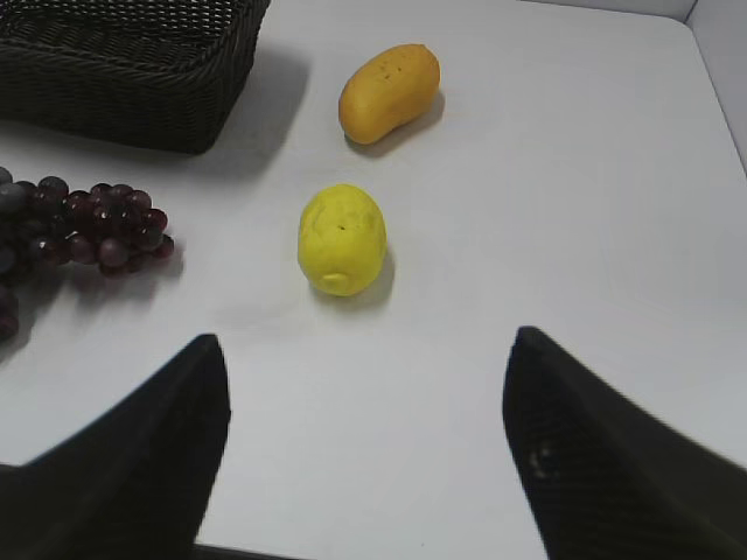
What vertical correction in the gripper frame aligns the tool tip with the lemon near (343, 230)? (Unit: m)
Down: 0.054 m.
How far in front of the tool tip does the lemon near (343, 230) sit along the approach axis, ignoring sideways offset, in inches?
8.7 in.
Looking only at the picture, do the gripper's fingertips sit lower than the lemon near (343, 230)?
Yes.
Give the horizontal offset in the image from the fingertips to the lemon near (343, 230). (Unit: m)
Left: 0.012 m.
